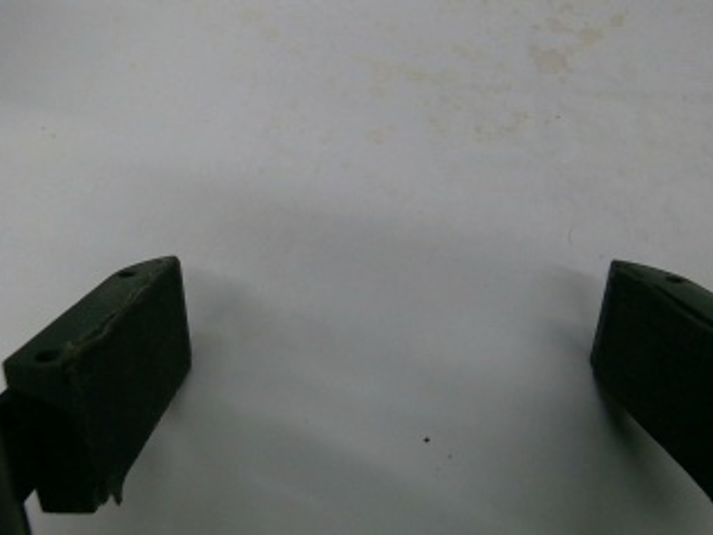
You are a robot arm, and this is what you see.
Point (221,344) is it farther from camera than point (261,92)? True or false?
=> false
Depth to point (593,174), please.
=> 0.158 meters
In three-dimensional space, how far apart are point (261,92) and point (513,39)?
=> 0.096 meters
